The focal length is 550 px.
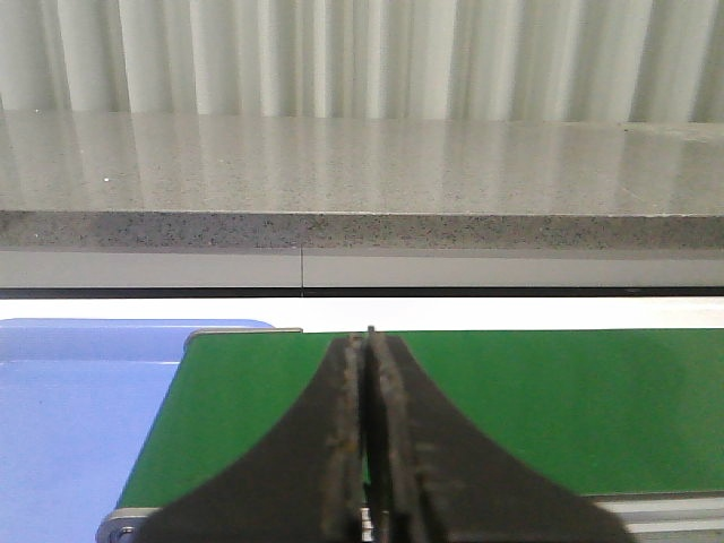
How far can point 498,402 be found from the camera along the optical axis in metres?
0.33

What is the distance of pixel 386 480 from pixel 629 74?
1.12 m

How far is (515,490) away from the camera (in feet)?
0.21

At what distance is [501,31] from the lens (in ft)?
3.32

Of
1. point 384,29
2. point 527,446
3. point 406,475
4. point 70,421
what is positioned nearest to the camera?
point 406,475

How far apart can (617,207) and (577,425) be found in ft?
1.16

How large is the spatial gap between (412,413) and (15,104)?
1254mm

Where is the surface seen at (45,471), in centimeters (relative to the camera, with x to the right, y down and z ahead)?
(-20.2, 14.3, 35.6)

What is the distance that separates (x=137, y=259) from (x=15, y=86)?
742 millimetres

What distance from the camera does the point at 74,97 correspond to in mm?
1082

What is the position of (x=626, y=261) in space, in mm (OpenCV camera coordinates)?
(281, 16, 596)

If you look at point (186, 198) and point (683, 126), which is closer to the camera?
point (186, 198)

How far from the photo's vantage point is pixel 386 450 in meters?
0.08

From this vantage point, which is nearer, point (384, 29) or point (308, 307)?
point (308, 307)

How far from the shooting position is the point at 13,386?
43.6 cm

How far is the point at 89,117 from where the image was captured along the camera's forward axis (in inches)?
41.10

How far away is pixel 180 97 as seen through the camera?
1.12 metres

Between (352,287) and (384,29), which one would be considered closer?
(352,287)

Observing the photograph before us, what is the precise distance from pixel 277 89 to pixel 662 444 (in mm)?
947

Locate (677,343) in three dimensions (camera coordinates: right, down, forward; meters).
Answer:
(0.217, 0.067, 0.387)

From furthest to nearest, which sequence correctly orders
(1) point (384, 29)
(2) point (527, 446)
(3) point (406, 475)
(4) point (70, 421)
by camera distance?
(1) point (384, 29)
(4) point (70, 421)
(2) point (527, 446)
(3) point (406, 475)

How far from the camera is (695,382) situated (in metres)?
0.34

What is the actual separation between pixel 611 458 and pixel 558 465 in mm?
29
